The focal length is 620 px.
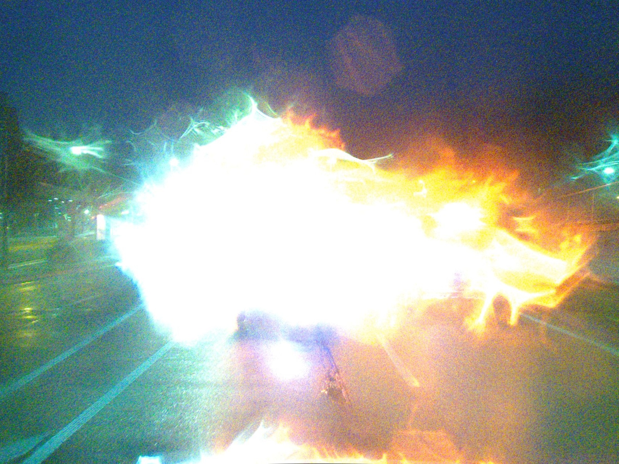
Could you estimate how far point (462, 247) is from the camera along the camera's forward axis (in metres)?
10.7

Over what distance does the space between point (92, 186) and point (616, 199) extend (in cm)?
3081

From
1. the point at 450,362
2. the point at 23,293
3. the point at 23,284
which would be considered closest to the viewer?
the point at 450,362

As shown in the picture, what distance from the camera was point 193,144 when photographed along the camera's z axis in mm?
20713

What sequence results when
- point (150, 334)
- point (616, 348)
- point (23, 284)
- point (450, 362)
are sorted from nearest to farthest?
point (450, 362)
point (616, 348)
point (150, 334)
point (23, 284)

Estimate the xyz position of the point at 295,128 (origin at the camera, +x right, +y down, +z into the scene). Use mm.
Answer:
(-1193, -8709, 55003)

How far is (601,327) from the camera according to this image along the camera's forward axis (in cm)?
901

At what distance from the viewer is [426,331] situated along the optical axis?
9.33 meters

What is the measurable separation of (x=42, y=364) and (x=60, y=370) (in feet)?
1.16

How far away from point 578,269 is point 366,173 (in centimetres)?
3772

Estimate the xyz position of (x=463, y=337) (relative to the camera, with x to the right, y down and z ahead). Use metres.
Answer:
(2.13, 1.39, 8.62)

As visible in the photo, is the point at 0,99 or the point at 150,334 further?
the point at 0,99

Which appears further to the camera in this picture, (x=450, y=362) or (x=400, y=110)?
(x=400, y=110)

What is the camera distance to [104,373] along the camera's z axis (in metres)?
6.62

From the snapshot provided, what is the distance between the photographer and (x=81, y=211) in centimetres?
3358

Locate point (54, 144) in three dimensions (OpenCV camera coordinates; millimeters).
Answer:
(-15345, -5030, 37787)

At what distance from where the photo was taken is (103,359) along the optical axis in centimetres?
727

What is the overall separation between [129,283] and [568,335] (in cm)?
1222

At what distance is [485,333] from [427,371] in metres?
2.26

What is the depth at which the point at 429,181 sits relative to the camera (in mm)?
53652

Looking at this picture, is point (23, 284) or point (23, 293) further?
point (23, 284)

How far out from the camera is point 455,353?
303 inches

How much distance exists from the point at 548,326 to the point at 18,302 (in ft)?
33.1
